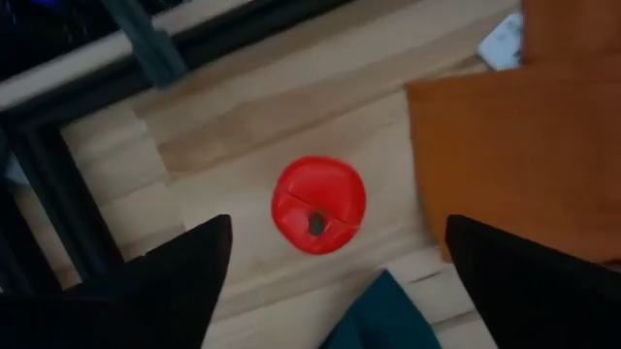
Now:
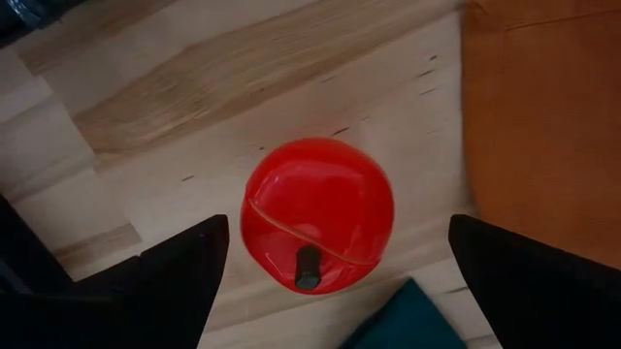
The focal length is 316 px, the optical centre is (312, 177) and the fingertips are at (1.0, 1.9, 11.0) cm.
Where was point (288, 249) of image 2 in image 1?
[305, 218]
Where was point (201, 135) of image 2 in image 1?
[242, 159]
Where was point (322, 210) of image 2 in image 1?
[325, 192]
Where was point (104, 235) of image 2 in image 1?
[160, 232]
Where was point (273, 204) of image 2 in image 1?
[296, 189]
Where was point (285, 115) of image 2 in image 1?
[298, 147]
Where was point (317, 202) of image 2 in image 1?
[322, 187]
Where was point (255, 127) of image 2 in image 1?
[278, 155]
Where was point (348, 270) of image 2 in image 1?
[342, 230]
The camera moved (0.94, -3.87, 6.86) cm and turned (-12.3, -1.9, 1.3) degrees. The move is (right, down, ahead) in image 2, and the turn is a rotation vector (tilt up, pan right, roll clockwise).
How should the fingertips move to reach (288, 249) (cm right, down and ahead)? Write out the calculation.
Match in image 1: (305, 218)
Lens distortion: small
Without the rotation = (305, 218) rotated by (12.3, 1.9, -1.3) degrees = (316, 150)
Parallax in y = 150 − 249 = -99 px
Pixels from centre = 150 − 177 = -27 px
Depth = (focal length × move down − pixels from centre × move ahead) ÷ parallax = (316 × (-3.87) − (-27) × 6.86) ÷ (-99) = (-1222.92 − (-185.22)) ÷ (-99) = -1037.7 ÷ (-99) = 10.5 cm
Right of the camera = (x − centre x) × depth ÷ focal length = (288 − 312) × 10.5 ÷ 316 = -0.8 cm
Down from the camera = (y − centre y) × depth ÷ focal length = (249 − 177) × 10.5 ÷ 316 = 2.4 cm
From the fingertips = (right, down, depth) − fingertips = (-0.8, 2.4, 10.5) − (1.0, 1.9, 11.0) = (-1.8, 0.5, -0.5) cm
Between the fingers? yes
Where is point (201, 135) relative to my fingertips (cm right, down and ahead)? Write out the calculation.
Match in image 1: (242, 159)
Lens distortion: small
Without the rotation = (242, 159) rotated by (12.3, 1.9, -1.3) degrees = (249, 91)
Parallax in x = 249 − 201 = 48 px
Pixels from centre = 249 − 312 = -63 px
Depth = (focal length × move right − pixels from centre × move ahead) ÷ parallax = (316 × 0.94 − (-63) × 6.86) ÷ 48 = (297.04 − (-432.18)) ÷ 48 = 729.22 ÷ 48 = 15.2 cm
Right of the camera = (x − centre x) × depth ÷ focal length = (201 − 312) × 15.2 ÷ 316 = -5.3 cm
Down from the camera = (y − centre y) × depth ÷ focal length = (135 − 177) × 15.2 ÷ 316 = -2.0 cm
From the fingertips = (right, down, depth) − fingertips = (-5.3, -2.0, 15.2) − (1.0, 1.9, 11.0) = (-6.3, -3.9, 4.2) cm
Between the fingers? no
